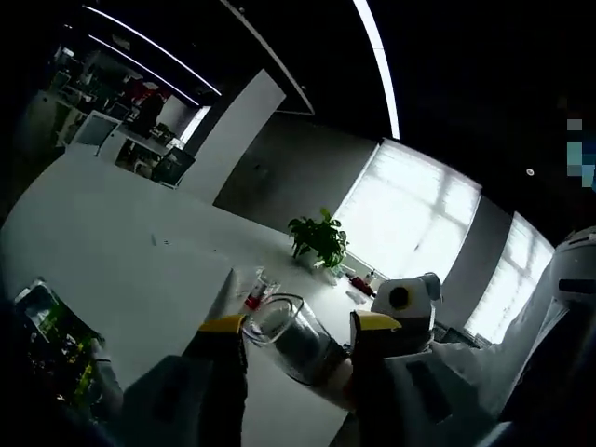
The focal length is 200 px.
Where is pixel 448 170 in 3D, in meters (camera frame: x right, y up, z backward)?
(2.107, 0.759, -2.165)

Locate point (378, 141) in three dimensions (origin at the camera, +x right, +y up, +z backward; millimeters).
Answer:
(1211, 1300, -2729)

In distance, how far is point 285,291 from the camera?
2.226ft

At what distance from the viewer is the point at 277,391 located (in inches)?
9.46

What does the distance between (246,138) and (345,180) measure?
167.5 centimetres

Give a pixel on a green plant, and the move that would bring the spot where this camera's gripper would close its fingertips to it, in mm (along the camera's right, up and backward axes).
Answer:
(318, 238), offset (98, -37, -1013)

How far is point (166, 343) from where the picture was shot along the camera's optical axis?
0.203m

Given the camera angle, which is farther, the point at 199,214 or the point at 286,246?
the point at 286,246

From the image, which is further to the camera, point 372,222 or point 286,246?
point 372,222

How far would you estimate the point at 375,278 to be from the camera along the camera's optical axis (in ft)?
5.359

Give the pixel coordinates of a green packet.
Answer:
[55,340]

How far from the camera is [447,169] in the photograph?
7.133ft

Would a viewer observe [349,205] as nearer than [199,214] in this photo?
No

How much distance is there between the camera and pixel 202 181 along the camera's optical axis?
263.5 centimetres

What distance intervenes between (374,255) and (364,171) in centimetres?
124.1

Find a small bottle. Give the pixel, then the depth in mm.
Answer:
[257, 290], 268 mm

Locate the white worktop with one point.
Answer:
(122, 269)

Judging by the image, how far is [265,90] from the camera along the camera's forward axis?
257.0cm

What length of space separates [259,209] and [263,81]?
2178 mm

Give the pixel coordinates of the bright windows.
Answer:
(410, 214)

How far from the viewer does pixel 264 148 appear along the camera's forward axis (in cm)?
368.2

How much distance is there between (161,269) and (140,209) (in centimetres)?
30.5
